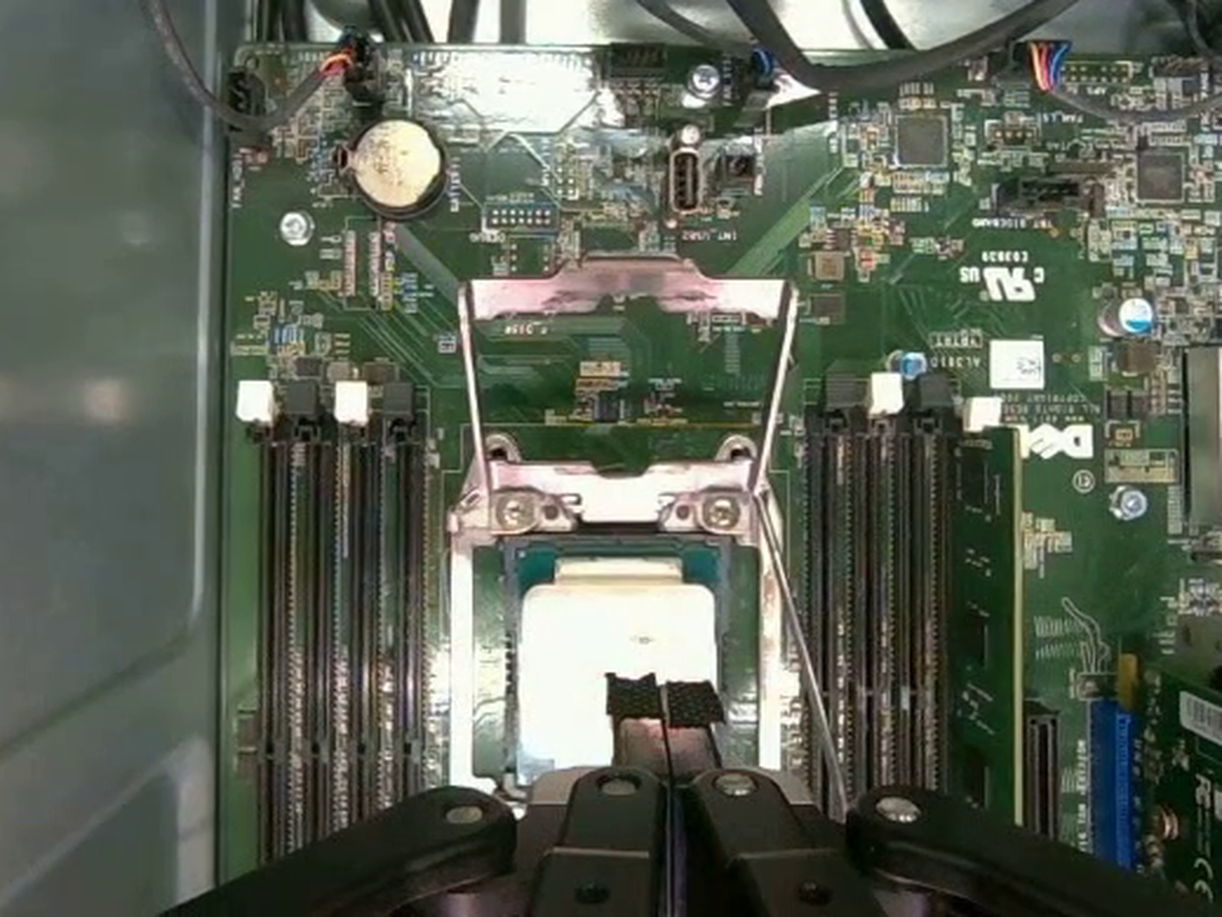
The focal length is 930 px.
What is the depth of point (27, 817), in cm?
14.3
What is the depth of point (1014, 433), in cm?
18.6
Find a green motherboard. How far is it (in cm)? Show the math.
Pixel: (995, 271)
Edges: (226, 460), (1211, 460)
Size in the image = 1211 - 226 = 985 px
Physical size ≈ 22.8 cm
Distance from the camera = focal length × physical size / size in the image = 930 × 22.8 / 985 = 21.5 cm
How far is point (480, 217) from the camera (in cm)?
21.7
